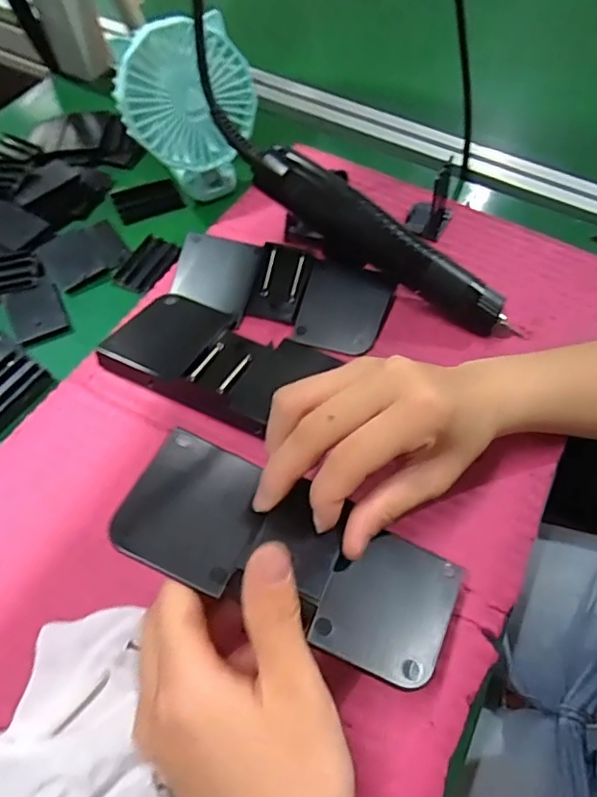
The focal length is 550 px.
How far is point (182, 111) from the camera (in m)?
0.41
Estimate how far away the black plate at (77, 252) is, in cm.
44.2
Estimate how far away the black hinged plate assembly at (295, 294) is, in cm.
41.0
